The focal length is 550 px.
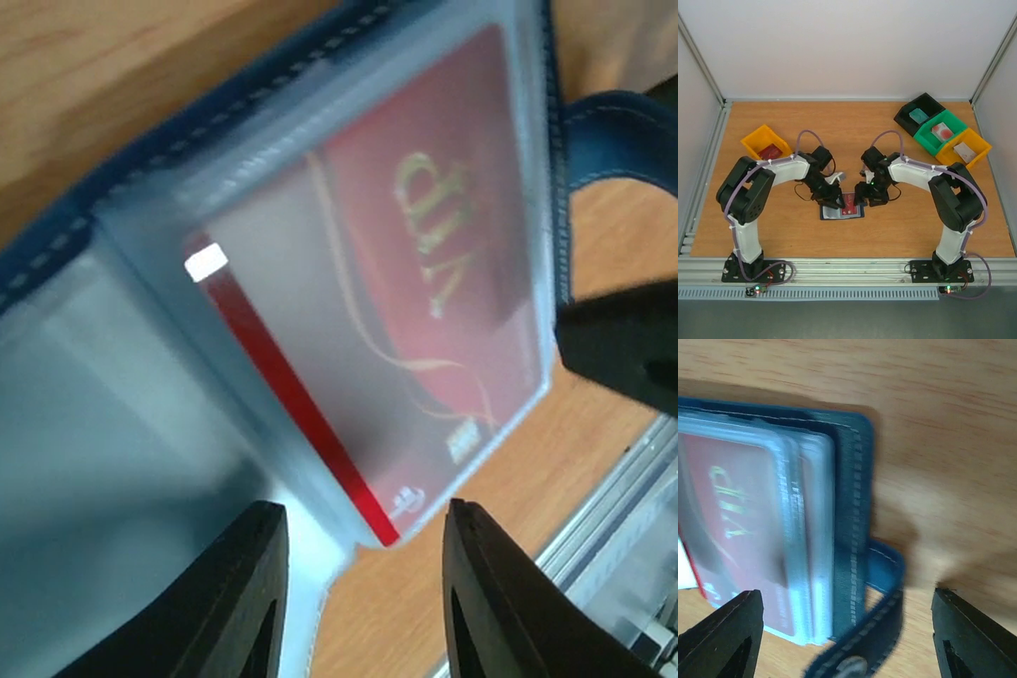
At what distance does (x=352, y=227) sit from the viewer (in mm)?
73

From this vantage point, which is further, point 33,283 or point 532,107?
point 532,107

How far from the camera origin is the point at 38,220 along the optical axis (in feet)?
0.204

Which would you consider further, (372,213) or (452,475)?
(452,475)

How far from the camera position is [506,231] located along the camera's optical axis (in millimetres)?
95

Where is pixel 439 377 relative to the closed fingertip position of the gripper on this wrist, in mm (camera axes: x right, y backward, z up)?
(14, -6, 26)

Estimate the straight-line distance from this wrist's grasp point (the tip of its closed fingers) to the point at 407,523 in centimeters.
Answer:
2.7

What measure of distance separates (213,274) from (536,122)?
0.059 m

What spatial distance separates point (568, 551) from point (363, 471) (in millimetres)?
224

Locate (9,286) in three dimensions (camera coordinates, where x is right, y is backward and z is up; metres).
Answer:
(-0.036, -0.061, 0.006)

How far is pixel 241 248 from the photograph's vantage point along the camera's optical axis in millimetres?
64

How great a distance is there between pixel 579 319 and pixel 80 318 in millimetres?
76

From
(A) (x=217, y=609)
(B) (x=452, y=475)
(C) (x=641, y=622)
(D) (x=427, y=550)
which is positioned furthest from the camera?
(C) (x=641, y=622)

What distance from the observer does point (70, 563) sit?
0.082m

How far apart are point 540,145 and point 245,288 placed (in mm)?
57

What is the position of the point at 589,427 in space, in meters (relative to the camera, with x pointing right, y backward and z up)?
(0.101, -0.217, -0.035)

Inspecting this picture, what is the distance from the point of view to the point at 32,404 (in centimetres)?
6.8

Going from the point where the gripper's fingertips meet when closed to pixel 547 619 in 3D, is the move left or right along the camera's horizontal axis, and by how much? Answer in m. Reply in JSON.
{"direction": "right", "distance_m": 0.017}

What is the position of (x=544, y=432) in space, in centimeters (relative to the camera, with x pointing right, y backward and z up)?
(7.1, -18.8, -3.2)

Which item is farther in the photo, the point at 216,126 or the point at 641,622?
the point at 641,622

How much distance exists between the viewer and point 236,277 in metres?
0.066

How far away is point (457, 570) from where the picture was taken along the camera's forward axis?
8.3cm

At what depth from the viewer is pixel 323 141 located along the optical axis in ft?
0.215

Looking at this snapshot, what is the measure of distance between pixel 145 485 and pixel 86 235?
0.039 m

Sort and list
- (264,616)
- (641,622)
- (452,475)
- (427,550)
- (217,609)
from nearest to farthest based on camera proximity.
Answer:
(217,609), (264,616), (452,475), (427,550), (641,622)

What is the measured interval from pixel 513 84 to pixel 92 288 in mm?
65

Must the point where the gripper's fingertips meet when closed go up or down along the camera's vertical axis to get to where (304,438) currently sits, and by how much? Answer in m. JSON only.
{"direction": "up", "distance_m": 0.017}
